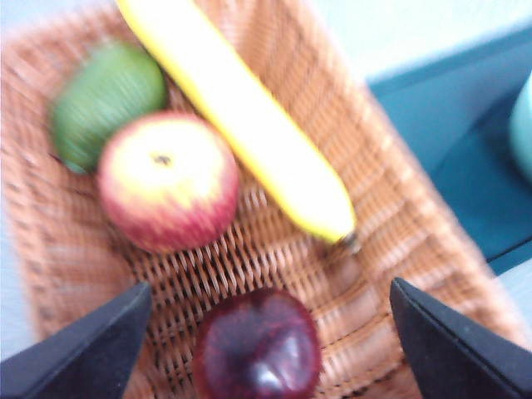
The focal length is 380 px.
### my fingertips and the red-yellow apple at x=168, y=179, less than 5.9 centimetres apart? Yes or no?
No

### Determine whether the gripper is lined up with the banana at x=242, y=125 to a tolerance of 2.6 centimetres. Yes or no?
No

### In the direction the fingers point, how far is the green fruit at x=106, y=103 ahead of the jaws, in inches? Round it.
Approximately 4 inches

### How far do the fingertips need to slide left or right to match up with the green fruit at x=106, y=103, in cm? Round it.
Left by 9 centimetres

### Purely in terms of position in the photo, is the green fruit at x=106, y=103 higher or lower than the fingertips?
Higher

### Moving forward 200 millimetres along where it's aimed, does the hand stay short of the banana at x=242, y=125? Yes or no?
No

